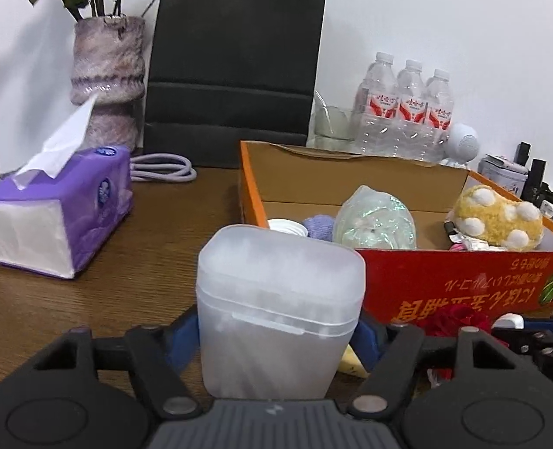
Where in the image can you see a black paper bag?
(233, 69)

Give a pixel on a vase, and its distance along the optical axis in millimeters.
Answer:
[109,77], 410 millimeters

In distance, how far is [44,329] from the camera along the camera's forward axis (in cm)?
16.0

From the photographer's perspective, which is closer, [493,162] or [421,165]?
[421,165]

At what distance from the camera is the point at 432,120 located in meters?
0.54

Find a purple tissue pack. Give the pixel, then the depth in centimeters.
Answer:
(59, 217), 18.3 centimeters

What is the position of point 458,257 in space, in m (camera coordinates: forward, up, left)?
(0.172, -0.019, -0.108)

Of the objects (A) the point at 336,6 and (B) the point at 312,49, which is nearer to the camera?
(B) the point at 312,49

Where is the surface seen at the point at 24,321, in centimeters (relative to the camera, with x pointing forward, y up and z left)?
(16.1, -6.3, 16.7)

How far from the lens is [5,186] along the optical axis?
183 mm

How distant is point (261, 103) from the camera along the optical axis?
1.495ft

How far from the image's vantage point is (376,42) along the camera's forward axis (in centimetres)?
51.8

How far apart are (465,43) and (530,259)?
0.55m

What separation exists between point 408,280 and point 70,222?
0.727ft

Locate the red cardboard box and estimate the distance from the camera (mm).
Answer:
[472, 282], 187 mm

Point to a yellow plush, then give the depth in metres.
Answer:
[494, 217], 0.268 metres

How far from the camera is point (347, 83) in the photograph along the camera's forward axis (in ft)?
1.82

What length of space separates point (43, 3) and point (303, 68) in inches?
22.06

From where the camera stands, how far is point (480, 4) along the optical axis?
46.7cm

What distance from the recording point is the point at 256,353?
0.11 m

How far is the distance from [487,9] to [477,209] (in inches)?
21.63
